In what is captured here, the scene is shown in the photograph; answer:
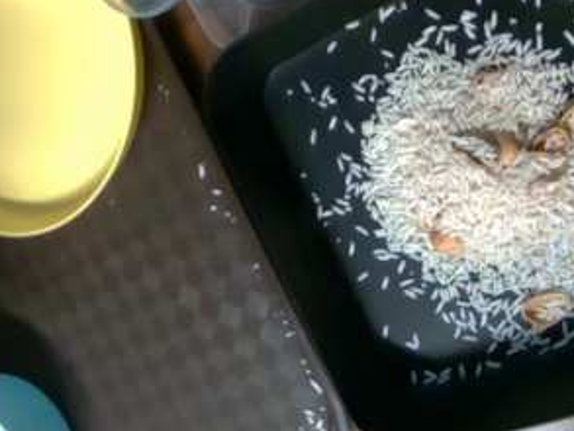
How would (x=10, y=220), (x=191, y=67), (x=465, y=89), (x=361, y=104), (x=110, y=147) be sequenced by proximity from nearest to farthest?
(x=465, y=89) < (x=361, y=104) < (x=191, y=67) < (x=110, y=147) < (x=10, y=220)

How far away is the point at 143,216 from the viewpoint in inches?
13.43

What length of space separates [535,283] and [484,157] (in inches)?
2.25

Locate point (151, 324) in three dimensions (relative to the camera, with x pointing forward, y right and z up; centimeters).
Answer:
(35.4, -7.4, -5.9)

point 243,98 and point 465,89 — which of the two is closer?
point 465,89

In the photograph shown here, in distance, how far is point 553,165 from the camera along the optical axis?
255 mm

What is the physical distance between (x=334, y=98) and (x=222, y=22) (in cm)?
6.6

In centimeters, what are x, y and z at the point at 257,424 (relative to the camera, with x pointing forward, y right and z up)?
(34.2, -1.5, -10.9)

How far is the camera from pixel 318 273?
0.302 m

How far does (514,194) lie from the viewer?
0.863ft

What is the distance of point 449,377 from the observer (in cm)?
29.4

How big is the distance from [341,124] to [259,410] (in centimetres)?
15.7

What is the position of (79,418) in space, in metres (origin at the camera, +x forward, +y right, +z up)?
(0.390, -0.125, -0.121)

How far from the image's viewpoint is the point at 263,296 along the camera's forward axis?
12.71 inches

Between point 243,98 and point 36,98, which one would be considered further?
point 36,98

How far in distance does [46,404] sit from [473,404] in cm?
25.1

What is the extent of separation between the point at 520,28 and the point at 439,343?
0.142 meters

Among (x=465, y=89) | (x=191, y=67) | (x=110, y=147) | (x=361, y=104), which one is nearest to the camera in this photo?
(x=465, y=89)

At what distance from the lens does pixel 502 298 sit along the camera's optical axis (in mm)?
276

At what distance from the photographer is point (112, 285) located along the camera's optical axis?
359 mm

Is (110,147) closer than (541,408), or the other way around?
(541,408)

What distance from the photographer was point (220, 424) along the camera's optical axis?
1.152 ft

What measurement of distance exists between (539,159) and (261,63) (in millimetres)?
130
